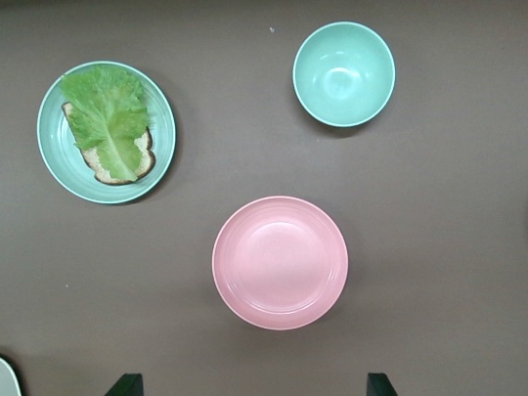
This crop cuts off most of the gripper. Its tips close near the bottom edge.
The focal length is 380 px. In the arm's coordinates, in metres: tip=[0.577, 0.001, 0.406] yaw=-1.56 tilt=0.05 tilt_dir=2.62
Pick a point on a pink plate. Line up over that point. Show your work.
Pink plate: pixel (280, 259)
Spot straight below the gripper: (279, 245)
Gap right in the image: about 0.000 m
Gap up in the image: about -0.022 m
Image right, in the arm's axes = (cos(yaw), sin(yaw)) = (cos(-1.56), sin(-1.56)) = (0.011, -1.000)
Image up, in the arm's axes = (-sin(yaw), cos(yaw)) = (1.000, 0.011)
Move = gap right * image right + gap up * image up = 0.000 * (0.011, -1.000) + (-0.022) * (1.000, 0.011) = (-0.022, 0.000) m
New position = tip + move = (0.577, 0.001) + (-0.022, 0.000) = (0.555, 0.001) m
Distance to move = sqrt((-0.022)^2 + 0.000^2) = 0.022 m
Lined up before moving (within 0.02 m)? 0.022 >= 0.02, so no
